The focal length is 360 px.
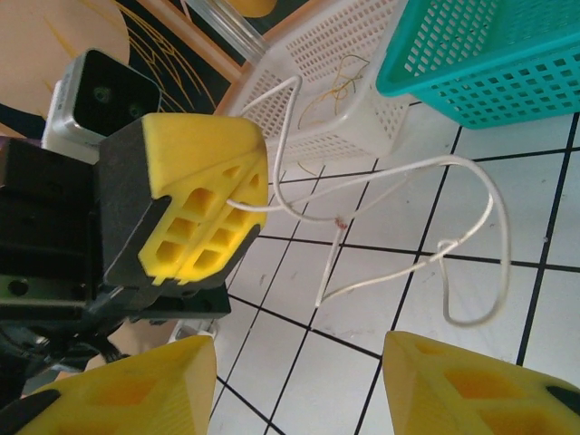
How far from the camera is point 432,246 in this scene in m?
0.323

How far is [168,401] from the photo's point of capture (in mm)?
62

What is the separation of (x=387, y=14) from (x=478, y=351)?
44.7 centimetres

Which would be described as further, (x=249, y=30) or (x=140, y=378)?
(x=249, y=30)

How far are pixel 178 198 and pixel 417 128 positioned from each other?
1.216 ft

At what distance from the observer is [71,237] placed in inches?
5.39

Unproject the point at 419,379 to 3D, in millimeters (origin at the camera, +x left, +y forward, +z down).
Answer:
(-25, 69, 31)

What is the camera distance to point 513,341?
0.240m

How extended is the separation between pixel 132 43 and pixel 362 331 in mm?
621

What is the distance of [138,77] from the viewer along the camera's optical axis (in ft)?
0.615

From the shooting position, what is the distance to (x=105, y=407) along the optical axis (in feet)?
0.196

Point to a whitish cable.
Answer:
(381,177)

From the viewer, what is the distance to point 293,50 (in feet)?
2.089

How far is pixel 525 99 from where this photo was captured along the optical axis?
0.282 m

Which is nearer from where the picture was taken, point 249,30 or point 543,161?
point 543,161

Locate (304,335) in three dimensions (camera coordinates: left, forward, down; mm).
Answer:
(-15, 384, 123)

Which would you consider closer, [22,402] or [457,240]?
[22,402]

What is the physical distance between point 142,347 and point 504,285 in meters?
0.603
